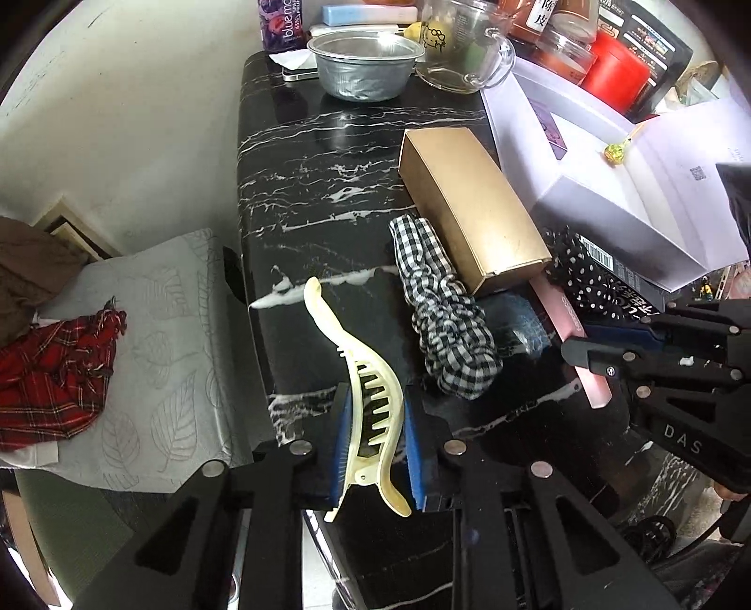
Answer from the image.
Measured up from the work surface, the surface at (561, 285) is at 0.6 in.
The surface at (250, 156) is 0.0 in above the work surface.
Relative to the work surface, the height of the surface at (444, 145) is 1.5 in.
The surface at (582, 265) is 1.3 in above the work surface.
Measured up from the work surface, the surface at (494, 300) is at 0.0 in.
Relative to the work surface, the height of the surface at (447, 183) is 1.4 in.
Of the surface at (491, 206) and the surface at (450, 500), the surface at (450, 500) is higher.
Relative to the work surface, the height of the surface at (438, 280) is 0.8 in.
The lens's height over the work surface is 5.5 in.
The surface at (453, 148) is 1.5 in above the work surface.
